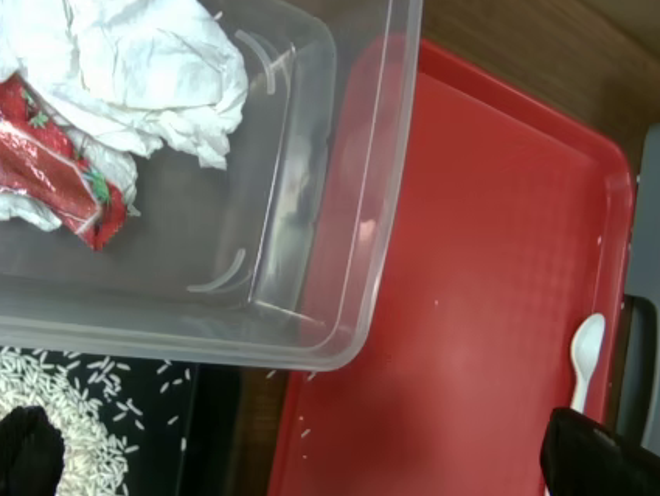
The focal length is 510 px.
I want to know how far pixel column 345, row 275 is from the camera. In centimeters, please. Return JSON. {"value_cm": 20.5}
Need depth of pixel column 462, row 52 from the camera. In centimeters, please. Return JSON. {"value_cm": 37.0}
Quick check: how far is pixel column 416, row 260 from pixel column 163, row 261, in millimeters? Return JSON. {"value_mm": 168}
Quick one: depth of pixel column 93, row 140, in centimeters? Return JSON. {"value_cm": 21.8}
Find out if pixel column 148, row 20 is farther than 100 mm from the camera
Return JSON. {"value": true}
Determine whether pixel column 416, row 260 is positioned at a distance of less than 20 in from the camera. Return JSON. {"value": true}
